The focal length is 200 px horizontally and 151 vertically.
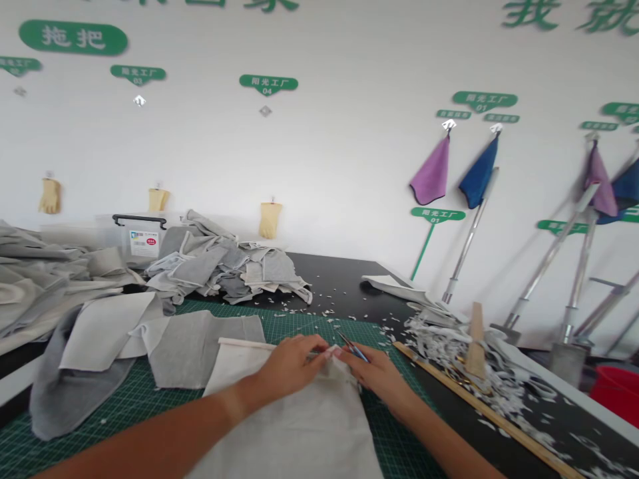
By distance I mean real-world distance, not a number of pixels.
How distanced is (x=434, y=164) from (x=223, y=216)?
4.389 ft

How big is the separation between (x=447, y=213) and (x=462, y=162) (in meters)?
0.389

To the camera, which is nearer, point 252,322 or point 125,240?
point 252,322

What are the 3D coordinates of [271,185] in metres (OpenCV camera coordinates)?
(-0.307, -0.448, 1.233)

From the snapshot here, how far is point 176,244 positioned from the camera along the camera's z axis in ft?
2.186

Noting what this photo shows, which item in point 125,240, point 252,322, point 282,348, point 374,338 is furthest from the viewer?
point 125,240

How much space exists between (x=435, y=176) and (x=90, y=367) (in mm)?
1673

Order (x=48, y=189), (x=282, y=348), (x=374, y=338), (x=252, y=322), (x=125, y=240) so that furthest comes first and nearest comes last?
1. (x=48, y=189)
2. (x=125, y=240)
3. (x=374, y=338)
4. (x=252, y=322)
5. (x=282, y=348)

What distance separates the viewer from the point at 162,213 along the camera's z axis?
3.855ft

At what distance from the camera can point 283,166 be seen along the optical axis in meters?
1.216

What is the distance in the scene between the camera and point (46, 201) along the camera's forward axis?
120.8 cm

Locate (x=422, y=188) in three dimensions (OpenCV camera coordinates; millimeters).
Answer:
(585, -400, 1363)

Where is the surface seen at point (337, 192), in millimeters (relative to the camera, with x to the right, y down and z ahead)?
(93, -385, 1300)

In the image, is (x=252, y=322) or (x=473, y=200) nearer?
(x=252, y=322)

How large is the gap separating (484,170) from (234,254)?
59.24 inches

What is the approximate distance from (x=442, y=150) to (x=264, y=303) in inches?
56.07

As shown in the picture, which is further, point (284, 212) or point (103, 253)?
point (284, 212)

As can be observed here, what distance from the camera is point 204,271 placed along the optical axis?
2.044 ft

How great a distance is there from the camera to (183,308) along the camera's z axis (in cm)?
51.1

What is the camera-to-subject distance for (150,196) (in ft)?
3.902

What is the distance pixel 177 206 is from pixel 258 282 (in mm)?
1012

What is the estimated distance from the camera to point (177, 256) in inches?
26.14

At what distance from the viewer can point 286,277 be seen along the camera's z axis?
740 mm
